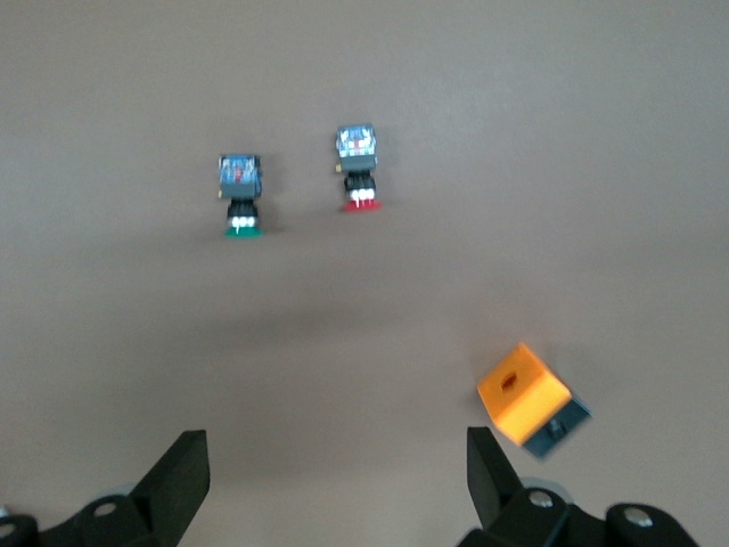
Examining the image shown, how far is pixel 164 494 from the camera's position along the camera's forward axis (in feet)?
0.383

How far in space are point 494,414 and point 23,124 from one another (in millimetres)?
544

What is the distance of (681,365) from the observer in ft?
1.588

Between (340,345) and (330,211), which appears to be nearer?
(330,211)

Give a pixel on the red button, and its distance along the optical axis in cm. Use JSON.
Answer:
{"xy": [361, 172], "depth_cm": 42.0}

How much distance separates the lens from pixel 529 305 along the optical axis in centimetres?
47.0

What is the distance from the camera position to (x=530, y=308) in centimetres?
47.0

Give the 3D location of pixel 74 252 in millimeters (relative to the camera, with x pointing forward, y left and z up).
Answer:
(460, 308, 24)

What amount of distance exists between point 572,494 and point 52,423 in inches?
24.50

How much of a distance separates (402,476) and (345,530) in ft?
0.344

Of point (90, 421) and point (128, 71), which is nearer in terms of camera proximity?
point (128, 71)

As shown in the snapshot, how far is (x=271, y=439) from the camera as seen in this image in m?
0.513

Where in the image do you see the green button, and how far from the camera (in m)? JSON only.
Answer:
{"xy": [242, 194], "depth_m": 0.419}

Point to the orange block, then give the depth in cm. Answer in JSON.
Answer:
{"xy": [525, 396], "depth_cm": 41.6}

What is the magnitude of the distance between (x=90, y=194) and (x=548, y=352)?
1.676 feet

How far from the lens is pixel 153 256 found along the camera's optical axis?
1.513 ft

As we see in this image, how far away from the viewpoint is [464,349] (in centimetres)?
48.2

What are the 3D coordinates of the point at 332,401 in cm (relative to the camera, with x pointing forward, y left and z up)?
(50.0, 4.0, -14.3)

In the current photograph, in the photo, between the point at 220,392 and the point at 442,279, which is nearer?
the point at 442,279

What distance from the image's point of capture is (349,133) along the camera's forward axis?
409 mm
